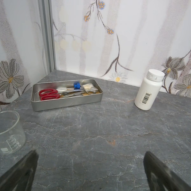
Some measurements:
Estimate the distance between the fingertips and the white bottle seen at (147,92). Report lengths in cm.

26cm.

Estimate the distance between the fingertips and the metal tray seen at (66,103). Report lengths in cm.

21cm.

